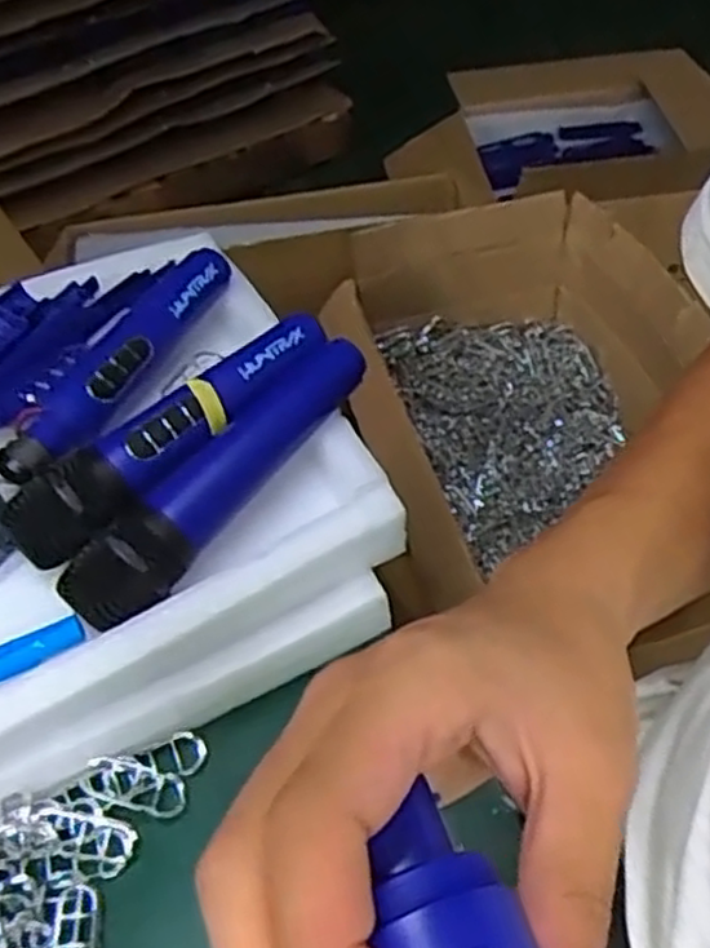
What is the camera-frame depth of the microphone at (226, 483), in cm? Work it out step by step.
Opposite edges: (75, 613), (364, 361)
Physical size across the view ≈ 20.7 cm
Apparent size = sqrt((364 - 75)^2 + (613 - 361)^2) = 383 px
Focal length ≈ 900 px
Depth = focal length * physical size / apparent size = 900 * 20.7 / 383 = 48.6 cm
